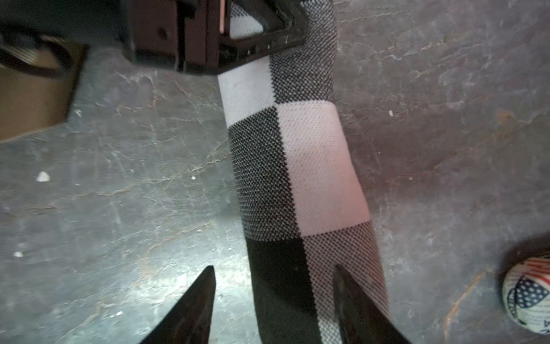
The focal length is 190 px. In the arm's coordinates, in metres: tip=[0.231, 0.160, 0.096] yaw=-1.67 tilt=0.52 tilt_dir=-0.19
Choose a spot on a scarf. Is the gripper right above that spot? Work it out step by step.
Scarf: pixel (298, 167)
Where the gripper would land: (270, 260)
Error right in the picture ≈ 0.016 m
Error up in the picture ≈ 0.053 m
Picture right, in the arm's axes = (cos(yaw), sin(yaw)) = (cos(-1.67), sin(-1.67)) = (-0.099, -0.995)
Picture up, in the arm's axes = (-sin(yaw), cos(yaw)) = (0.995, -0.099)
Move = error right × picture right + error up × picture up = 0.016 × (-0.099, -0.995) + 0.053 × (0.995, -0.099) = (0.051, -0.021) m
Goal = tip + move = (0.231, 0.160) + (0.051, -0.021) = (0.282, 0.139) m
Distance to move = √(0.051² + (-0.021)²) = 0.055 m
Lined up (within 0.02 m)? 0.055 ≥ 0.02, so no
